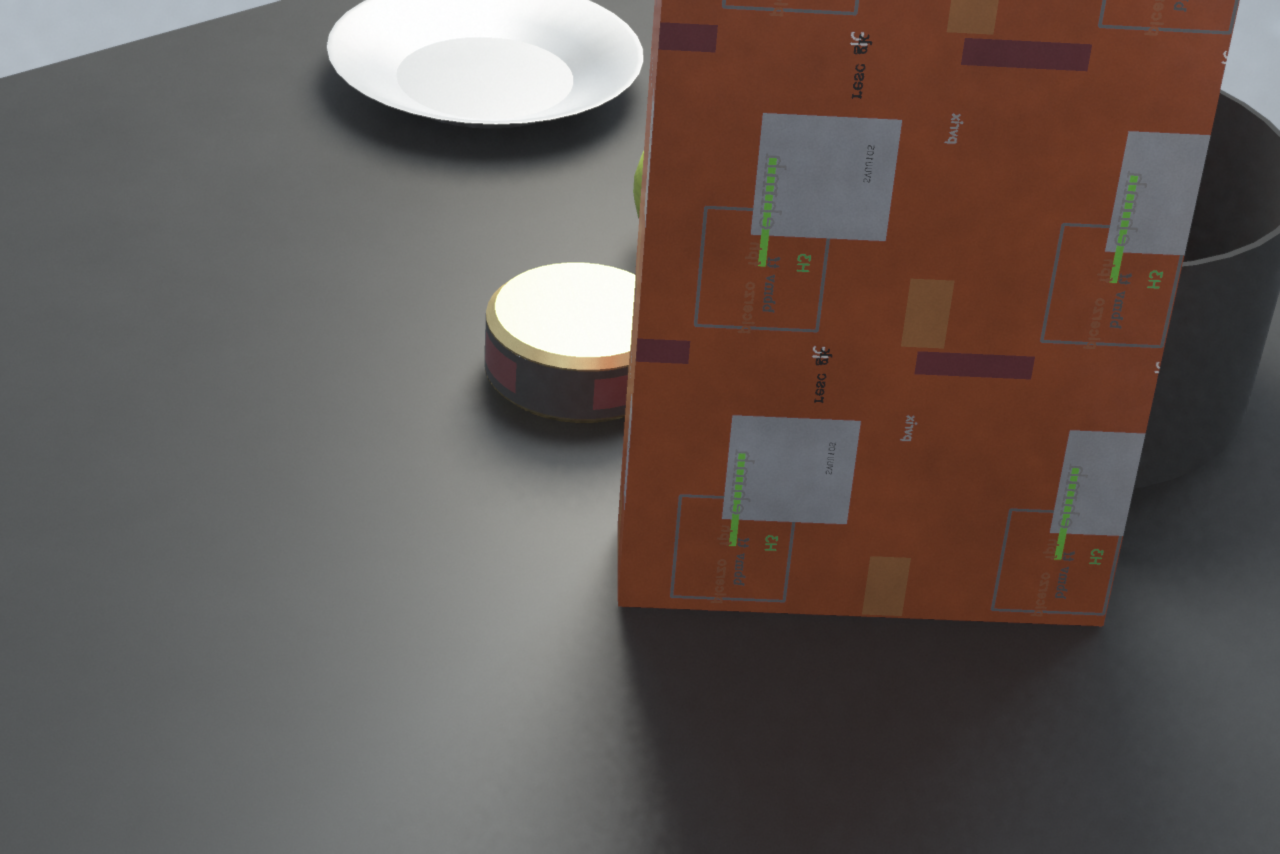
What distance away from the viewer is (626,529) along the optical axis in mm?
975

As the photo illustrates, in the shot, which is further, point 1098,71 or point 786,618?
point 786,618

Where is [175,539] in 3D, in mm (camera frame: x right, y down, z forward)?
(-188, 46, 1016)

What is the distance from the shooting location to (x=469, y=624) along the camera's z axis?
98.4 centimetres

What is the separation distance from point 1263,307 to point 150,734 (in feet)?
1.635

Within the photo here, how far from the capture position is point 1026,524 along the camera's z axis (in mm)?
976

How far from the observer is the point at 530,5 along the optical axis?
140.1 cm

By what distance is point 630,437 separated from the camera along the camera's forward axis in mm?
950

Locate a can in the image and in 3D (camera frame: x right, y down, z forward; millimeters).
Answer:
(562, 341), at (-34, -37, 1089)

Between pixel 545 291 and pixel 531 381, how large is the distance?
0.052 metres

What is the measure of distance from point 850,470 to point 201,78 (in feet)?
1.751

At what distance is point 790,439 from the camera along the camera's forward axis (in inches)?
37.46

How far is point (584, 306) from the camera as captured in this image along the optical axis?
43.83 inches

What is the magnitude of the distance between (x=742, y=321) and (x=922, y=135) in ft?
0.323

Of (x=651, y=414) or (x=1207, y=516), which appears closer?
(x=651, y=414)

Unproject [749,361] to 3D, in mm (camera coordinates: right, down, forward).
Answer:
(41, -24, 931)

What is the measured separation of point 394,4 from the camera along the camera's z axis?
1386 millimetres

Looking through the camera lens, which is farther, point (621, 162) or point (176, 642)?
point (621, 162)
